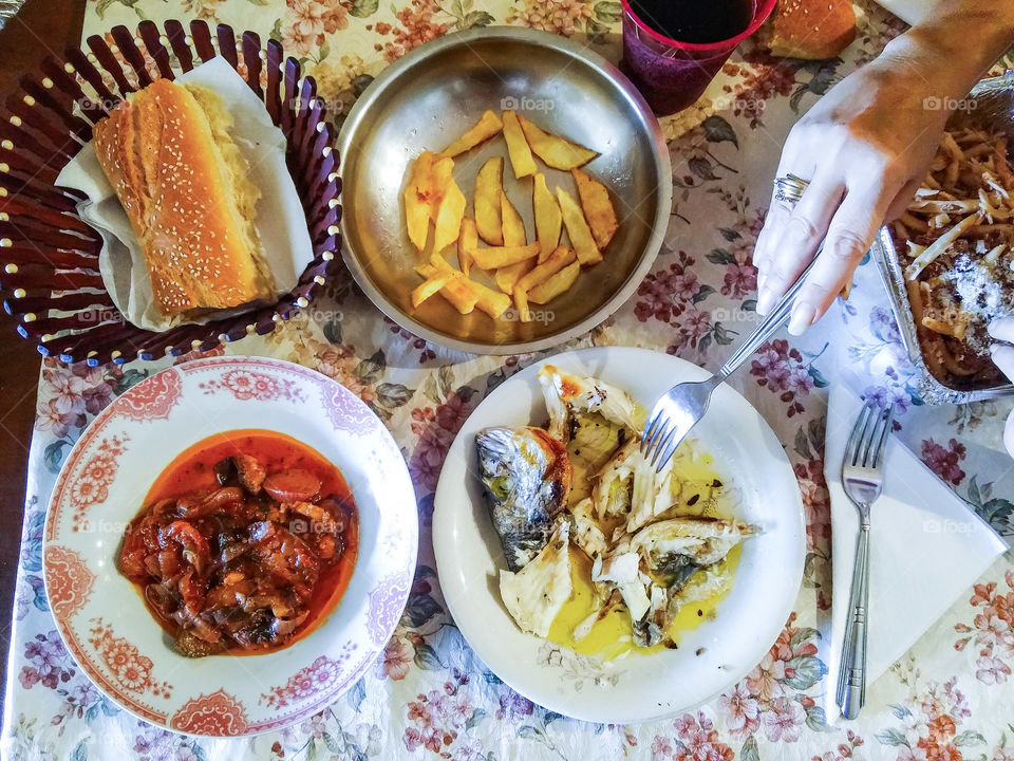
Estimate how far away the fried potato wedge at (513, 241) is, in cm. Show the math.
Opposite edges: (513, 204), (504, 293)
True span ≈ 5.8 cm
Span in pixels = √((513 − 504)² + (293 − 204)²) = 89 px
Focal length ≈ 830 px
Depth = focal length × true span / span in pixels = 830 × 5.8 / 89 = 54.1 cm
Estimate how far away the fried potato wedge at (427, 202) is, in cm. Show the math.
Opposite edges: (449, 158), (413, 246)
True span ≈ 6.2 cm
Span in pixels = √((449 − 413)² + (246 − 158)²) = 95 px
Depth = focal length × true span / span in pixels = 830 × 6.2 / 95 = 54.2 cm
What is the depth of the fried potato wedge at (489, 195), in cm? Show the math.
Opposite edges: (490, 158), (489, 245)
True span ≈ 5.7 cm
Span in pixels = √((490 − 489)² + (245 − 158)²) = 87 px
Depth = focal length × true span / span in pixels = 830 × 5.7 / 87 = 54.4 cm
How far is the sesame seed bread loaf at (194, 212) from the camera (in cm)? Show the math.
Opposite edges: (150, 83), (239, 306)
True span ≈ 13.9 cm
Span in pixels = √((239 − 150)² + (306 − 83)²) = 240 px
Depth = focal length × true span / span in pixels = 830 × 13.9 / 240 = 48.1 cm
